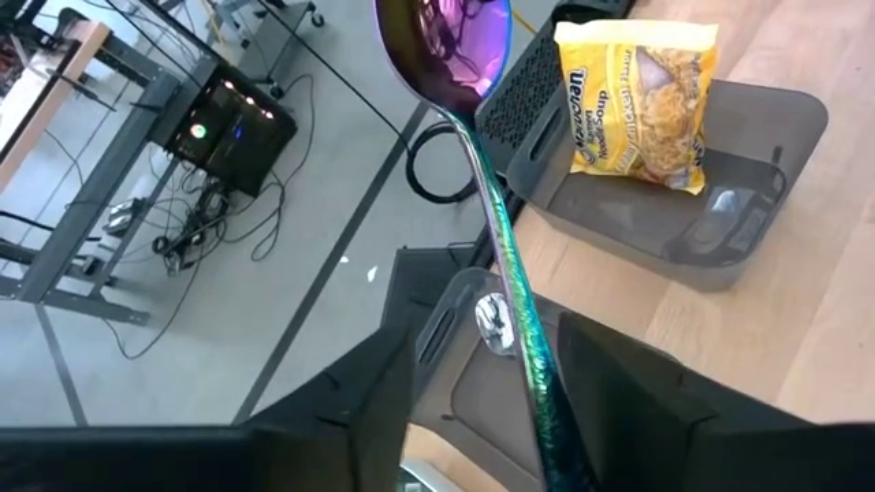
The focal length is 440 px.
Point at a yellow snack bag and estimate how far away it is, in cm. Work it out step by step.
Pixel: (639, 63)
Opposite edges: (568, 97), (702, 109)
Apparent size = sqrt((702 - 568)**2 + (109 - 97)**2) = 135 px
Real size ~ 10.2 cm
Depth = focal length * real size / apparent size = 440 * 10.2 / 135 = 33.2 cm
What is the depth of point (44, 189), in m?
2.49
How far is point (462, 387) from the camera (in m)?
0.42
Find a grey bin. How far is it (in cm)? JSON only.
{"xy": [691, 237], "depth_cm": 37.1}
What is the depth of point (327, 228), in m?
1.92
